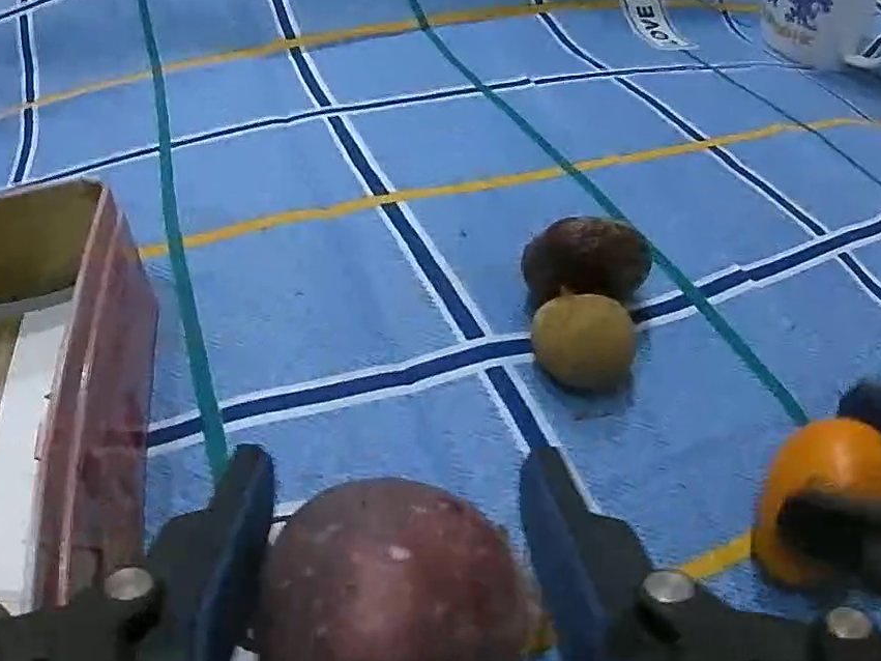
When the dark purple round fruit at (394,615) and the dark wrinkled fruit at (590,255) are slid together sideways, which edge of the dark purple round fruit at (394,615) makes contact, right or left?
Right.
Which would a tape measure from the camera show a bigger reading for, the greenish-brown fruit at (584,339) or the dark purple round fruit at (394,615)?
The greenish-brown fruit.
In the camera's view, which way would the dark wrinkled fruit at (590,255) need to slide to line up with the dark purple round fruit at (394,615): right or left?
Left.
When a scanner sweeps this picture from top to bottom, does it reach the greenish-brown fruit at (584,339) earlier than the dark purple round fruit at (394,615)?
Yes.
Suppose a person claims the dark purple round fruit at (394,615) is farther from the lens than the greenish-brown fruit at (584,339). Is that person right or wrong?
Wrong.
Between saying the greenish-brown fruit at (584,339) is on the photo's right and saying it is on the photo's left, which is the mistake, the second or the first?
The second.
